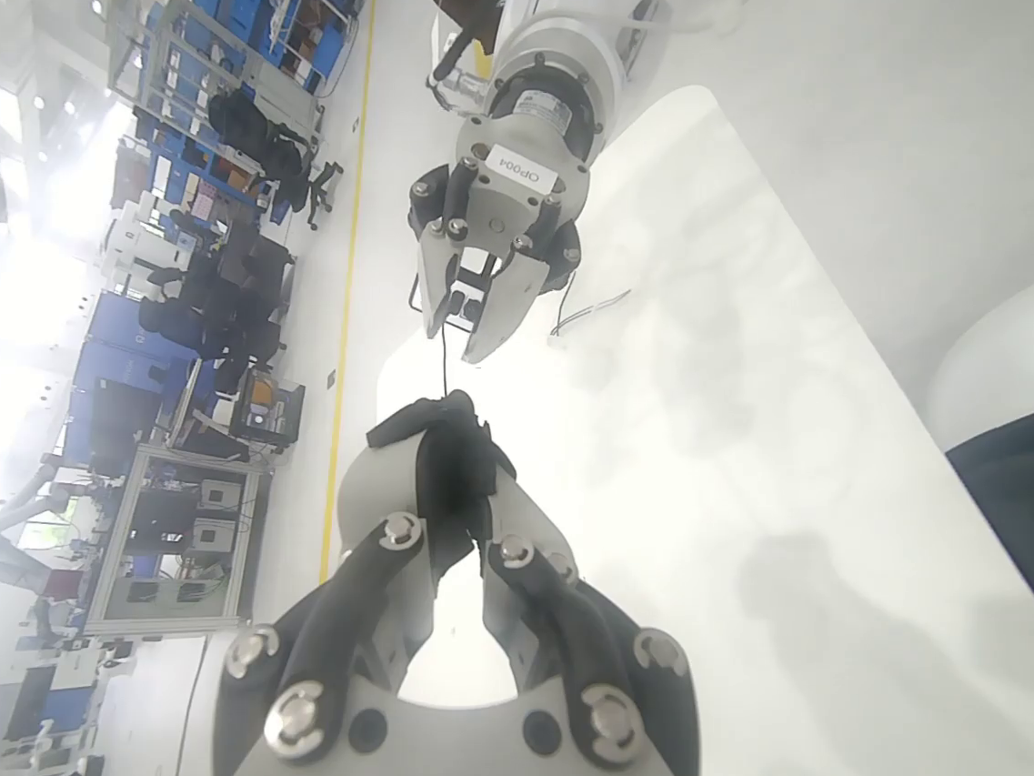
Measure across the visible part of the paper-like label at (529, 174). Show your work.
Physical size: about 3.8 cm
Edge pixels: (487, 154), (554, 186)
Size in the image = sqrt((554 - 487)^2 + (186 - 154)^2) = 74 px
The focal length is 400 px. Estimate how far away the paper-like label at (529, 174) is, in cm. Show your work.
Distance from the camera = focal length * physical size / size in the image = 400 * 3.8 / 74 = 20.5 cm
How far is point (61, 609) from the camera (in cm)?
342.8
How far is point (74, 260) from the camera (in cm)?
552.7
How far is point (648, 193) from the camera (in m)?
0.40
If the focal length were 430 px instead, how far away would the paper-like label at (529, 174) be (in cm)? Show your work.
Distance from the camera = focal length * physical size / size in the image = 430 * 3.8 / 74 = 22.1 cm
